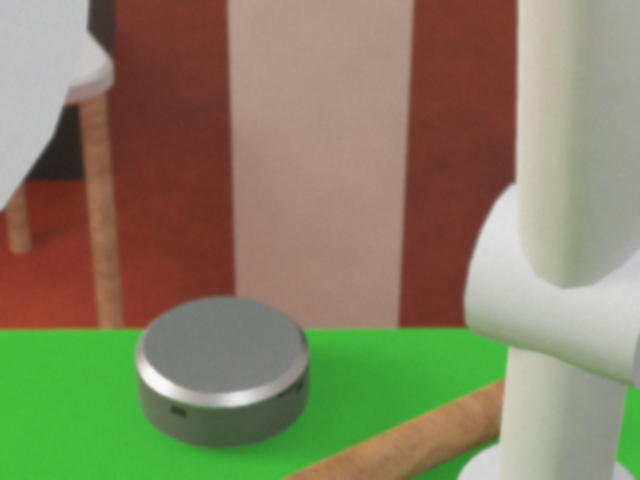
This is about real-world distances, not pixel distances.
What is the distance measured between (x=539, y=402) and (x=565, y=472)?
0.036 meters

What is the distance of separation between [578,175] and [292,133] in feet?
3.883

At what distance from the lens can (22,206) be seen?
6.829 ft

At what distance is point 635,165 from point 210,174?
1783 mm

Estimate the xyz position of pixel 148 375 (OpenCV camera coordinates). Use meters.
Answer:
(-0.082, 0.065, 0.729)

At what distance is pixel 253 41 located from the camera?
1638mm

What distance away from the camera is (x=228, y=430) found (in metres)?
0.722

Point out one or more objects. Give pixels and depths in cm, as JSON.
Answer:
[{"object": "can", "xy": [223, 373], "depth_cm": 72.7}]

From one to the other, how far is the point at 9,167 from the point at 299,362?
1.785 ft

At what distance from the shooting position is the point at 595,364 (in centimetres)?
57.5

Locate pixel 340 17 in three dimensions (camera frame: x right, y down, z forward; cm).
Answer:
(2.2, -23.6, 162.4)

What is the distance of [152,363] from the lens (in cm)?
73.3

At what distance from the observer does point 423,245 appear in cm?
214.1

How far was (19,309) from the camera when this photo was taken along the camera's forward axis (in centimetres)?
200.9

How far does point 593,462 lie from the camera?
621 mm

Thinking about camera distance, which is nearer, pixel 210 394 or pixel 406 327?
pixel 210 394

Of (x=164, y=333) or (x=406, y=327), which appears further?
(x=406, y=327)

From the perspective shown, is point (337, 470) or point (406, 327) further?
point (406, 327)
